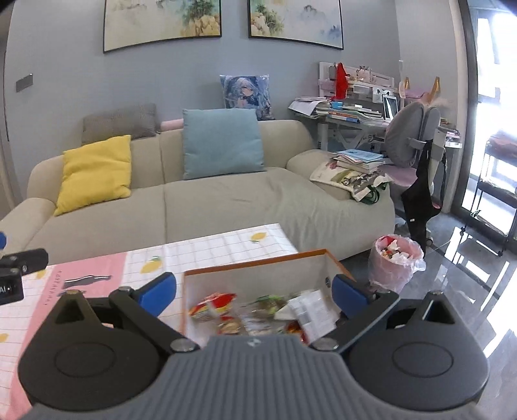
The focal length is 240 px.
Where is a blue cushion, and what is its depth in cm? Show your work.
Position in the image: (221, 140)
Edge pixels: (183, 144), (261, 142)
Apparent span = √((261 − 183)² + (144 − 142)²) = 78 px
Actual span ≈ 43.4 cm
Depth = focal length × actual span ÷ apparent span = 240 × 43.4 ÷ 78 = 133.5 cm
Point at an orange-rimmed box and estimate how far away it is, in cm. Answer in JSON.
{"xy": [280, 276], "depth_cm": 49.1}
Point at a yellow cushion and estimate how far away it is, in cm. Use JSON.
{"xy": [97, 169], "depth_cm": 104.5}
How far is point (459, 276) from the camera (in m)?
1.081
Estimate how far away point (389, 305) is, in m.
0.074
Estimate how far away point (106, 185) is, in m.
1.016
